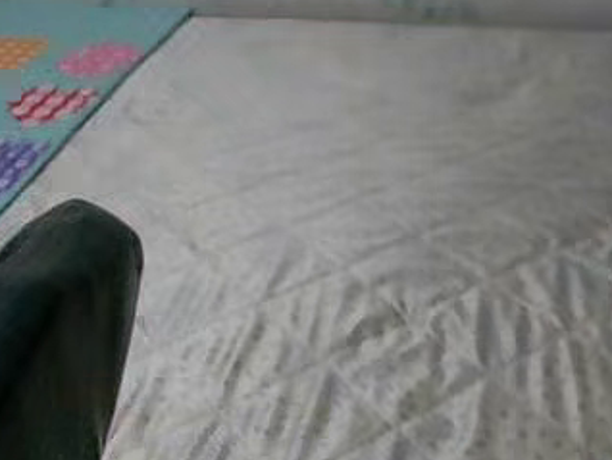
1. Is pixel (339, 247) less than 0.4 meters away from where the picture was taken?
No.
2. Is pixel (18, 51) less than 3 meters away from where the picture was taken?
Yes.
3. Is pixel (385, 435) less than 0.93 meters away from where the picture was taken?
Yes.
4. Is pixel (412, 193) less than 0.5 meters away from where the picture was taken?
No.
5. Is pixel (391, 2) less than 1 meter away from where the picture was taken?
No.
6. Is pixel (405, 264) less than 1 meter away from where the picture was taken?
Yes.
